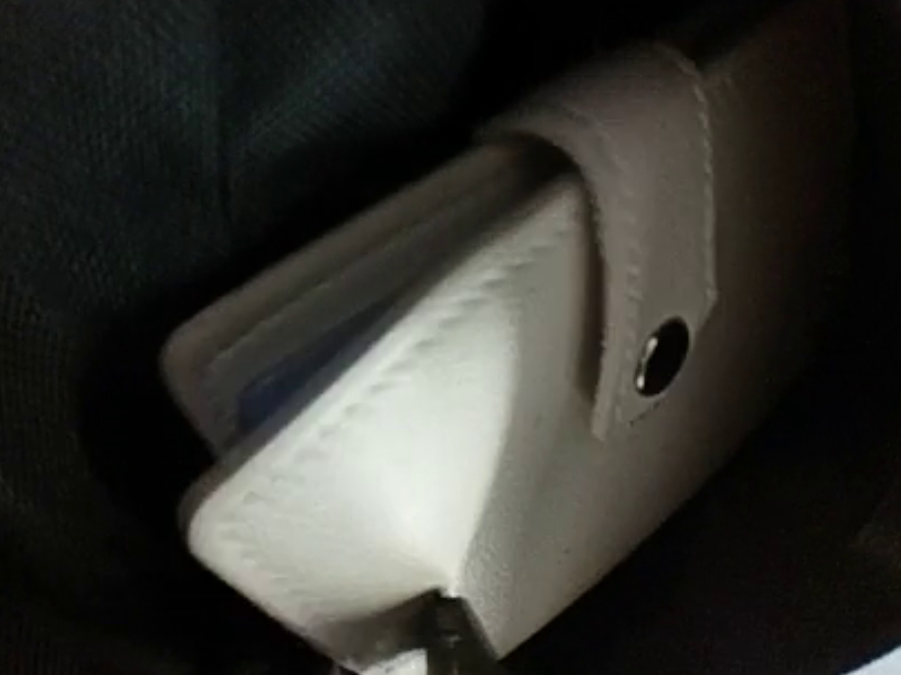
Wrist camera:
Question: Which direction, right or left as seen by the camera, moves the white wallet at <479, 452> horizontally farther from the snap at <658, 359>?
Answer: left

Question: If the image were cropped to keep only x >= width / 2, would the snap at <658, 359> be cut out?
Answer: no

